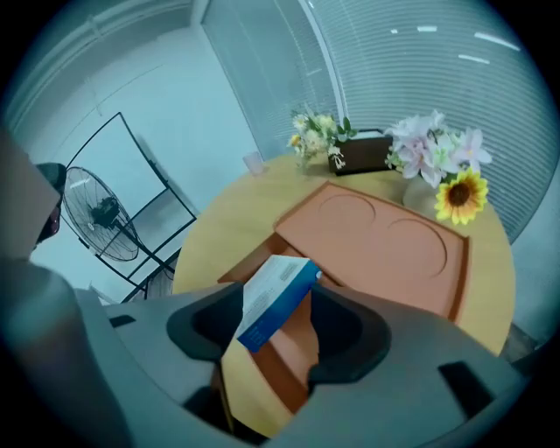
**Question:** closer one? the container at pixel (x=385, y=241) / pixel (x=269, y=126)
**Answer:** The container at pixel (x=385, y=241), by the look of it.

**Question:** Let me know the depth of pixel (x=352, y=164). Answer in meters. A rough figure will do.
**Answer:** Roughly 0.37 m.

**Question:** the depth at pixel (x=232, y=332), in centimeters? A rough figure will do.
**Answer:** The camera is 7 cm from pixel (x=232, y=332).

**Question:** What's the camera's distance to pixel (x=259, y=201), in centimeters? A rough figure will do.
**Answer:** I'd say 43 cm.

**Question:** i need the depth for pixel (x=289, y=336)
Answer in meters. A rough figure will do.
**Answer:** About 0.14 m from the camera.

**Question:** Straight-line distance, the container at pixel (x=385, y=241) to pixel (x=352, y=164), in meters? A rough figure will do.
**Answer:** Close to 0.32 m.

